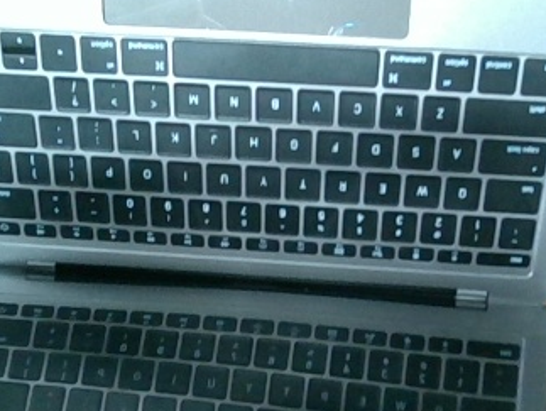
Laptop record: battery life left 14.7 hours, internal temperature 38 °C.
(1) depth from camera for point (98, 398)
Solution: 0.162 m from the camera.
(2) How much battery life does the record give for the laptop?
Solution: The record gives 14.7 hours of battery life left.
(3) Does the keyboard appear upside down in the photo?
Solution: Yes, it does.
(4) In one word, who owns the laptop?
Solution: Unknown
(5) From this vantage point, how far off is the keyboard near (262, 147)?
Solution: It's about 0.309 m away.
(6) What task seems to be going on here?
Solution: It may be something to do with handling an open laptop, but no action is clearly visible.
(7) What's the distance to the spot near (491, 164) from the camera position?
Solution: The camera is 0.297 m from the spot near (491, 164).
